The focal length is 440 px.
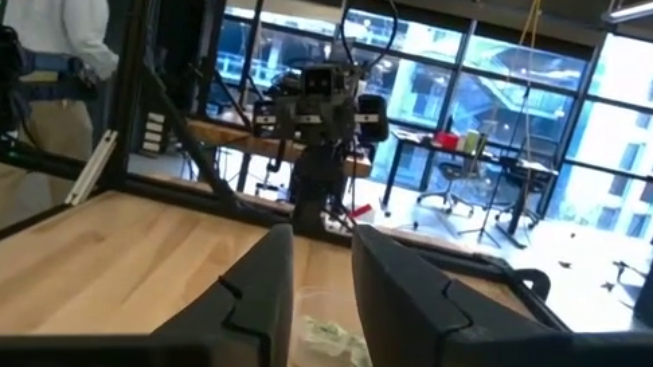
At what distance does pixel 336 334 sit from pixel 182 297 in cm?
17.7

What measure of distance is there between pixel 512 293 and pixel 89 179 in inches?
28.52

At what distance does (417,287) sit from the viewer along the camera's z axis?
76mm

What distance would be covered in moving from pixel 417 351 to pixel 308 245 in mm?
677

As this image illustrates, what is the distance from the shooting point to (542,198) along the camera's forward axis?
4.25m

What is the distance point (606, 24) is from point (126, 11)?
4577mm

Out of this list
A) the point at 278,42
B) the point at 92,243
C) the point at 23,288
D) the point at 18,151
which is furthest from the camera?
the point at 278,42

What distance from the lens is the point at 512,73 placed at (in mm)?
4157

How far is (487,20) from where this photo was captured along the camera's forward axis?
4.10 meters

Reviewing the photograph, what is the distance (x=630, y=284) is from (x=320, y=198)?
3.92 metres

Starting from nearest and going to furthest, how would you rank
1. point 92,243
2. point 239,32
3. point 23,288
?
point 23,288 < point 92,243 < point 239,32

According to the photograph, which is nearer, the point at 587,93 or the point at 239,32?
the point at 239,32

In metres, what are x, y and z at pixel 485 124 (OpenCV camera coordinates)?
(1.477, -0.555, 4.217)

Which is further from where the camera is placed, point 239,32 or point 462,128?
point 462,128

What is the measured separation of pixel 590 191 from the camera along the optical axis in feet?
13.87

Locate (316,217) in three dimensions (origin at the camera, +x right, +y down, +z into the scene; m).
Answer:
(-0.019, 0.059, 0.773)

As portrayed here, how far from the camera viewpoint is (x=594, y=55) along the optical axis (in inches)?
162.62

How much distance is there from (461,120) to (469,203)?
78.2 centimetres

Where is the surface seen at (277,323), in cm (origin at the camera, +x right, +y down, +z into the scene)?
(-0.7, 2.0, 6.4)

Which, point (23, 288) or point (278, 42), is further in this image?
point (278, 42)

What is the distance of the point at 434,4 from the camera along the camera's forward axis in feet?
13.37

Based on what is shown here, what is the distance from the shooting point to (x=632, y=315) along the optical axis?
336.6cm

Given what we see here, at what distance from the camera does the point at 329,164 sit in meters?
0.74
